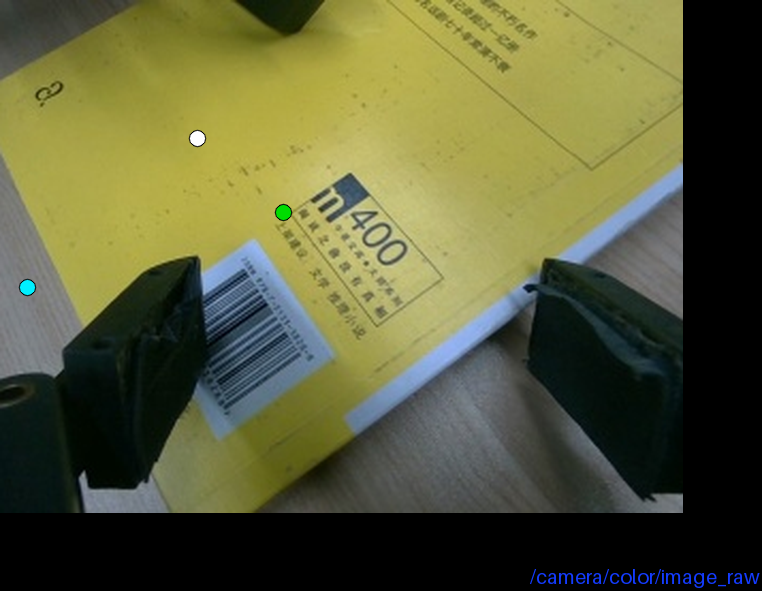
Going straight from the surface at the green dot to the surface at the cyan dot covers 8.8 cm.
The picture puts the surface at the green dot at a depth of 10.0 cm.
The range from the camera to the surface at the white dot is 11.7 cm.
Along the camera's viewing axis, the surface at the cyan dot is 13.2 cm out.
